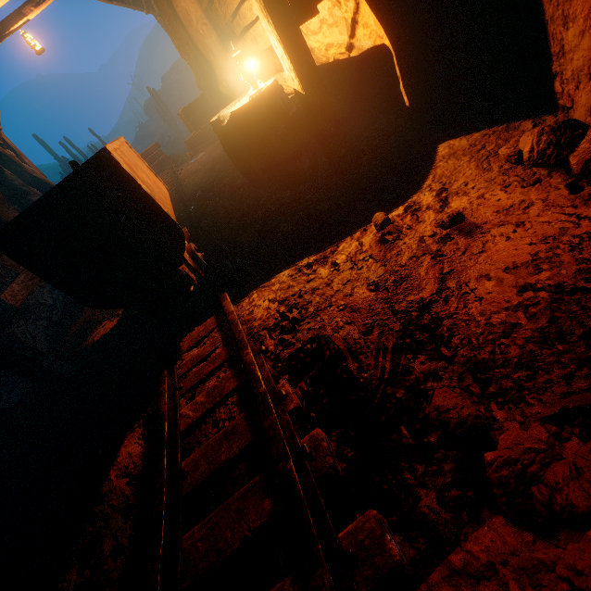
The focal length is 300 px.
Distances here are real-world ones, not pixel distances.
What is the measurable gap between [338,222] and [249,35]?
2992 mm

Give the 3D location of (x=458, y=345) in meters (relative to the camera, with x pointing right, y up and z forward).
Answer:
(0.79, -0.24, 1.45)

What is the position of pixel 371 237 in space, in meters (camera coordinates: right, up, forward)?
(0.56, 0.43, 2.18)

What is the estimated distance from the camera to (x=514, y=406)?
3.94ft

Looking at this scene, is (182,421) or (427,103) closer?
(182,421)

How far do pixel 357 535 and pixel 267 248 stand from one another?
2387 millimetres

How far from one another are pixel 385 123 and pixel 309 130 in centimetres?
91

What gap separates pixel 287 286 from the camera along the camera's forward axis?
227 cm

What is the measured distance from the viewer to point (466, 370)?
4.44ft

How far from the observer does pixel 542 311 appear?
4.39 feet

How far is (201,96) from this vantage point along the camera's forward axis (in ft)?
27.3

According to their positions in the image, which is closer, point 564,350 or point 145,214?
point 564,350

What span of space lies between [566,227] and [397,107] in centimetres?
260

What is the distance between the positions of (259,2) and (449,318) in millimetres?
3016

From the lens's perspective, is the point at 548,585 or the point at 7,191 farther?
the point at 7,191

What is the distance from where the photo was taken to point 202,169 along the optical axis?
23.8 feet

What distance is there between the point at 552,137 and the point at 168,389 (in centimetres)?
305

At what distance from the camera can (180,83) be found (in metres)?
32.4

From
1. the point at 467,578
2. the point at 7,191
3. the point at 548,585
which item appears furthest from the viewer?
the point at 7,191

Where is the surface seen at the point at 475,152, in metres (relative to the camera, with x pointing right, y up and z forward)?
(1.42, 1.13, 2.34)

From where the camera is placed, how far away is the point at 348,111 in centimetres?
408

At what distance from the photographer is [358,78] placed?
11.9 ft

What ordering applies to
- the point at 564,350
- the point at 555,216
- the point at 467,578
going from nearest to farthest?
the point at 467,578, the point at 564,350, the point at 555,216
